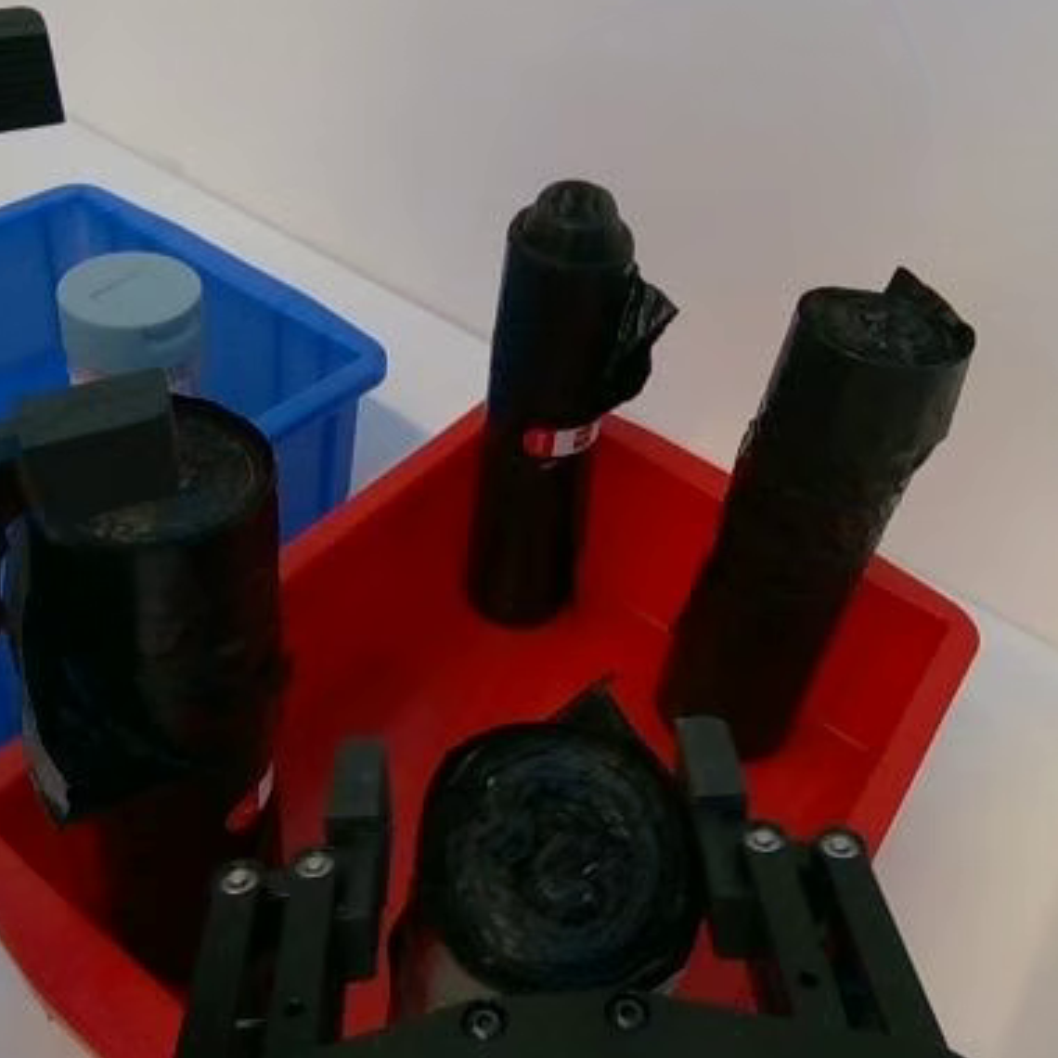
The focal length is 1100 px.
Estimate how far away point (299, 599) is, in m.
0.319
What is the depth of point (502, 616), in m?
0.392
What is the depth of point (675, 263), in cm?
45.2
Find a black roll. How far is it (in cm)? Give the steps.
Pixel: (867, 377)
Edge pixels: (732, 476), (880, 535)
Size in the image = √((880 - 732)² + (535 - 476)²) = 159 px
Physical size ≈ 4.3 cm
Depth = focal length × physical size / size in the image = 1100 × 4.3 / 159 = 29.7 cm
